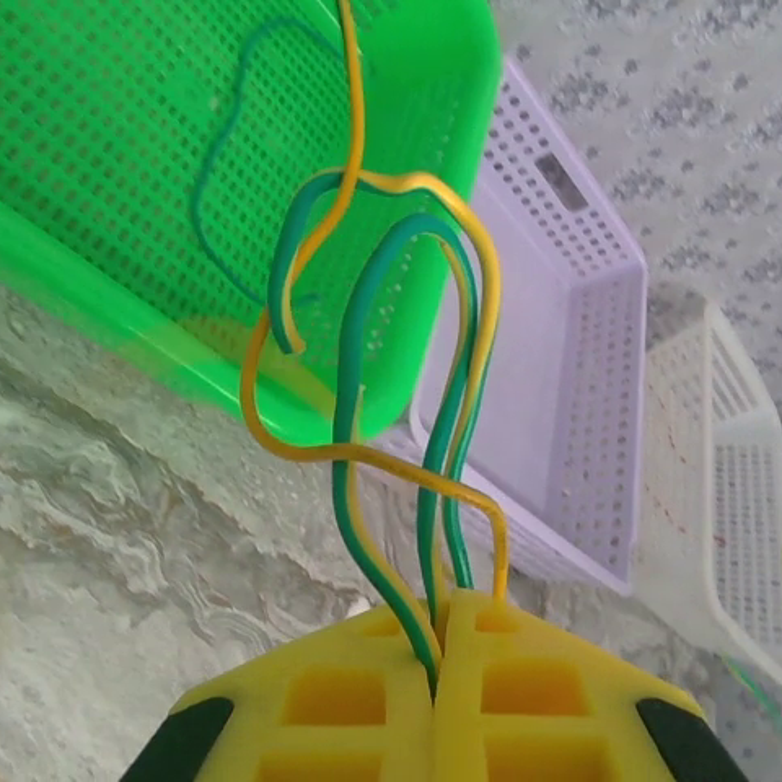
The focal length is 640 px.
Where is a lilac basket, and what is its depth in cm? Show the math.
Location: (554, 452)
Opposite edges: (548, 579), (563, 136)
Apparent span = √((563 − 548)² + (579 − 136)²) = 443 px
Physical span ≈ 35.7 cm
Depth = focal length × physical span / apparent span = 640 × 35.7 / 443 = 51.6 cm
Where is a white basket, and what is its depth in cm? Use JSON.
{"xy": [735, 440], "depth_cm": 83.2}
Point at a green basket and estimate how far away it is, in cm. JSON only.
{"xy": [59, 123], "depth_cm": 28.8}
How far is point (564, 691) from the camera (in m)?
0.070
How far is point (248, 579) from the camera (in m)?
0.321
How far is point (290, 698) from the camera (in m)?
0.066
